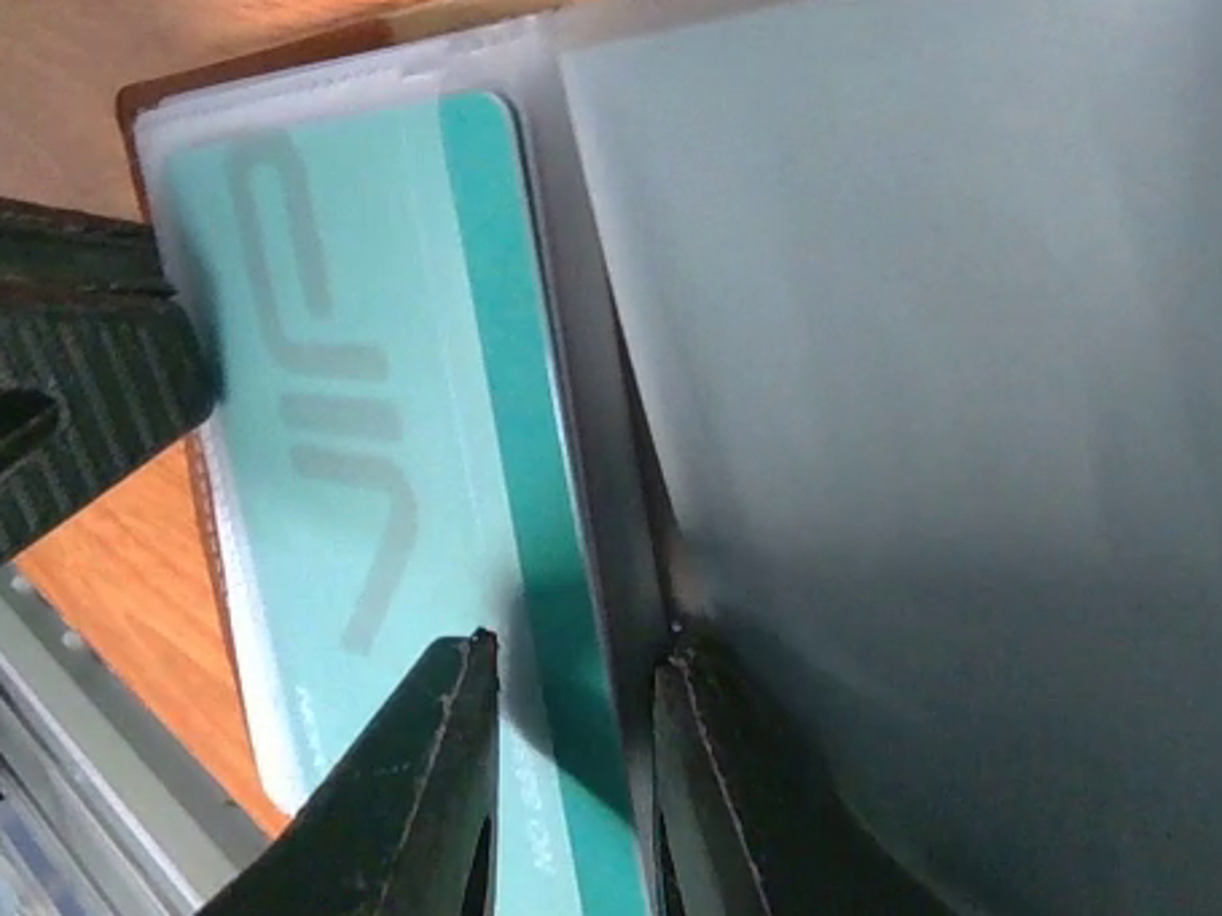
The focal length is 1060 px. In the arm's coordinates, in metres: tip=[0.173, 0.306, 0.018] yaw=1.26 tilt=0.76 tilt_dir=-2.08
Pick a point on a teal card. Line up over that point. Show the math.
Teal card: at (388, 439)
Where the gripper would land: (573, 691)
Error right in the image ≈ -0.021 m
Error up in the image ≈ 0.020 m
Image right, in the arm's axes = (cos(yaw), sin(yaw)) = (cos(1.26), sin(1.26)) = (0.306, 0.952)
Image up, in the arm's axes = (-sin(yaw), cos(yaw)) = (-0.952, 0.306)
Move = error right * image right + error up * image up = -0.021 * (0.306, 0.952) + 0.020 * (-0.952, 0.306) = (-0.025, -0.014) m
Target = tip + move = (0.173, 0.306) + (-0.025, -0.014) = (0.148, 0.292) m
Length of the move = sqrt((-0.025)^2 + (-0.014)^2) = 0.029 m
Lined up before moving (within 0.02 m)? 0.029 >= 0.02, so no
